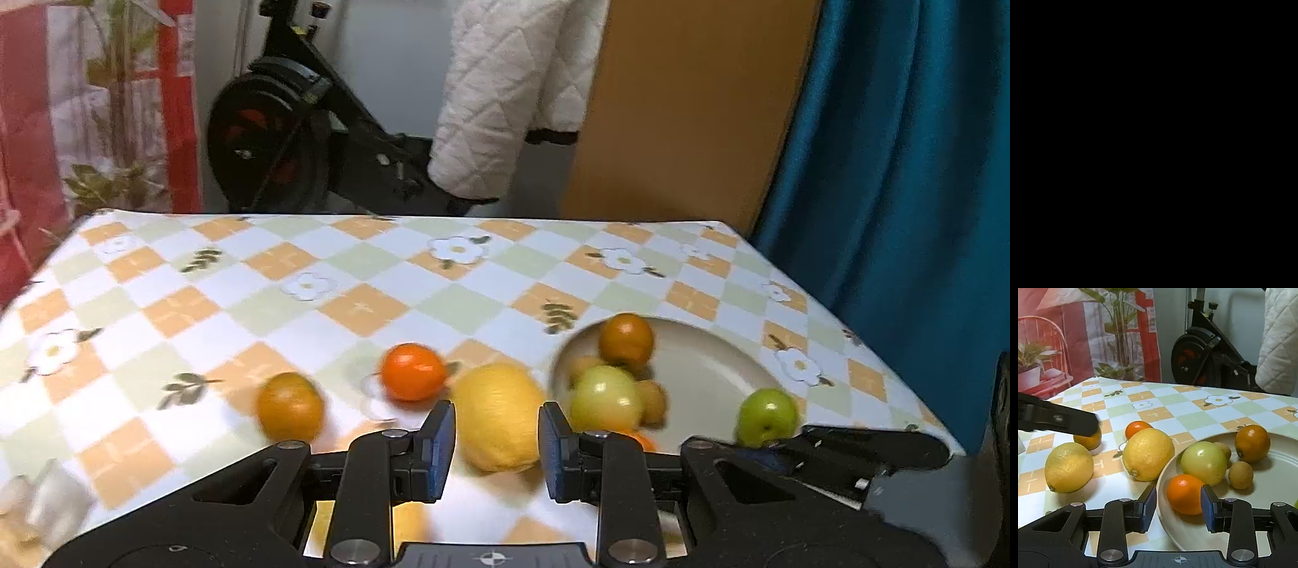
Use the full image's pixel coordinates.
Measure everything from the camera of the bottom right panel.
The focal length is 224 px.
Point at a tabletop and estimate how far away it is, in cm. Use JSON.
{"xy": [1188, 414], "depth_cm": 40.0}
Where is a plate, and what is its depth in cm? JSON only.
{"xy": [1292, 468], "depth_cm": 23.9}
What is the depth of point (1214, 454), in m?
0.22
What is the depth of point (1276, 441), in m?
0.27
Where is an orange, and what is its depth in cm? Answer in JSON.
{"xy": [1185, 495], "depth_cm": 18.8}
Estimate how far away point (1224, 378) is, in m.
1.27
